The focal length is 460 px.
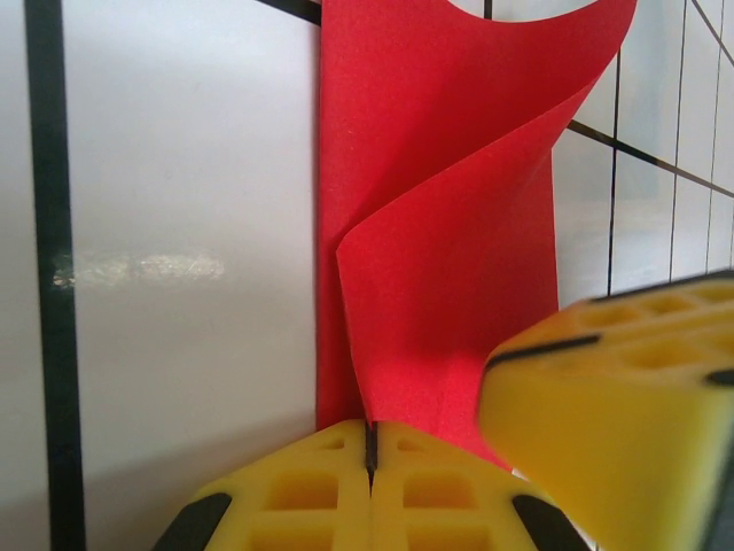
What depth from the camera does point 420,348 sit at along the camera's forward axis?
10.7 centimetres

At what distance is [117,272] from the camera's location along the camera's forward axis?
6.4cm

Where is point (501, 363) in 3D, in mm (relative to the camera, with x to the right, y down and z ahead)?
(26, 16, 87)

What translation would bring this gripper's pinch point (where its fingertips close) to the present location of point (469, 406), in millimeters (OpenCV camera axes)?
(27, 0, 27)

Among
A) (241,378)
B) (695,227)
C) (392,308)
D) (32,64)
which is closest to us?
(32,64)

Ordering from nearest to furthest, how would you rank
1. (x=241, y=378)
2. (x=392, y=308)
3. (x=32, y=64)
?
(x=32, y=64)
(x=241, y=378)
(x=392, y=308)

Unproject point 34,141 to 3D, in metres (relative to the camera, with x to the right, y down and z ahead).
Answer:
(-0.042, -0.017, 0.056)

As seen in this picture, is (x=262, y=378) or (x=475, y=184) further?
(x=475, y=184)

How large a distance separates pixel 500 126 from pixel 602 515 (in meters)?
0.094

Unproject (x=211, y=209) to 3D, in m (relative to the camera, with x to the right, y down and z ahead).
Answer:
(-0.025, -0.011, 0.073)

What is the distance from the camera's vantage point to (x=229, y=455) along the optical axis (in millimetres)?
78

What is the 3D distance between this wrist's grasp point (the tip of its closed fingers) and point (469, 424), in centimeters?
3.9

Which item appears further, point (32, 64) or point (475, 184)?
point (475, 184)

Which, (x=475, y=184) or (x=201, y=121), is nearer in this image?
(x=201, y=121)

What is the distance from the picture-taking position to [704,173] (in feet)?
1.025

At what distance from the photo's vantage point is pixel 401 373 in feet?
0.338

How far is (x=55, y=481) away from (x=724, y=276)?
0.133 metres

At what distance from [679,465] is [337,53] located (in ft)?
0.291

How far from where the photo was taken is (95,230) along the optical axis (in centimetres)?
6.2

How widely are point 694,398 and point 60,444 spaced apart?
87mm

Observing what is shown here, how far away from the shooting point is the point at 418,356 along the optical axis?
0.348 ft

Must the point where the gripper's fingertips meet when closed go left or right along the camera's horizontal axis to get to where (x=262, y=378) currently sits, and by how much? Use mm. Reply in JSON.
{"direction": "left", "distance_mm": 20}

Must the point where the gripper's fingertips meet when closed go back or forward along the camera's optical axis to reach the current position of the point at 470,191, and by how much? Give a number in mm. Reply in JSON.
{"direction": "forward", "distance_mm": 19}

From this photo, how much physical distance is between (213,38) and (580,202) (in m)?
0.146

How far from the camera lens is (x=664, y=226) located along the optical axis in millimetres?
251

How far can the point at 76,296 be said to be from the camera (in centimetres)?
6.1
